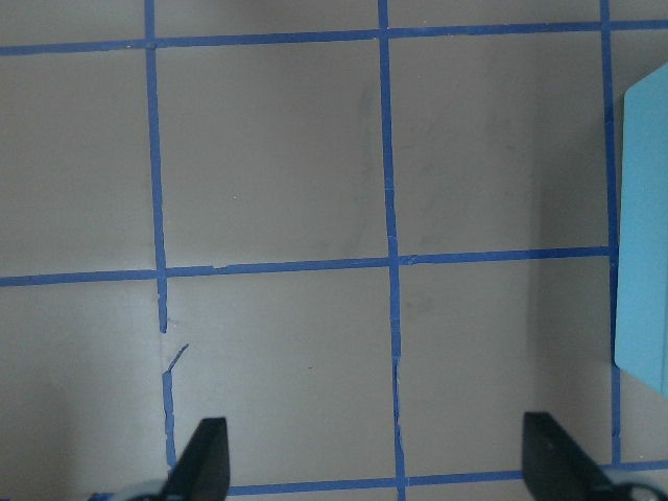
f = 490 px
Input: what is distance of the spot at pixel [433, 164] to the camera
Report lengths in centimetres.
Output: 51.5cm
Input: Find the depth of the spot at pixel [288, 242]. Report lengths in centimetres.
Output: 51.5cm
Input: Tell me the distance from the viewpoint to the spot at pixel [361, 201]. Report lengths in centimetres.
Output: 51.5cm
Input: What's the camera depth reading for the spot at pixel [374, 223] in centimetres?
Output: 51.6cm
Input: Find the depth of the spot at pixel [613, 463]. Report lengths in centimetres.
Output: 53.1cm
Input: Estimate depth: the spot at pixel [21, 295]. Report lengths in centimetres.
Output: 51.2cm
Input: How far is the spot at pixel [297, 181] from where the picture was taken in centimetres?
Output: 51.3cm
